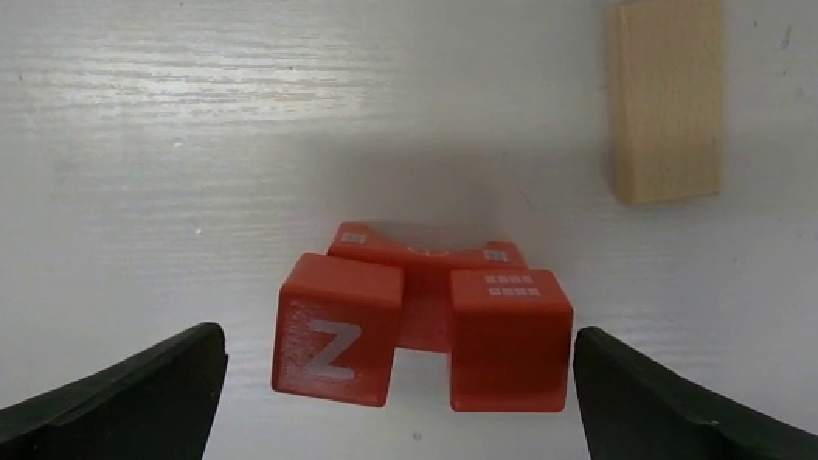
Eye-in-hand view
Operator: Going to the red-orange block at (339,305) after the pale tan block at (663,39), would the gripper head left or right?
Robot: Left.
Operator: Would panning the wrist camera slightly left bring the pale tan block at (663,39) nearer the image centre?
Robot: No.
